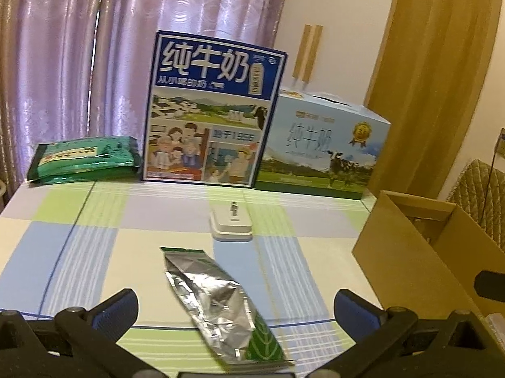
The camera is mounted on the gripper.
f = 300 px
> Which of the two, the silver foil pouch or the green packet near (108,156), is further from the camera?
the green packet
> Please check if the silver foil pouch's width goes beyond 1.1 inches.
yes
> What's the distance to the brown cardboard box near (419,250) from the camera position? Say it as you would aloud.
thirteen inches
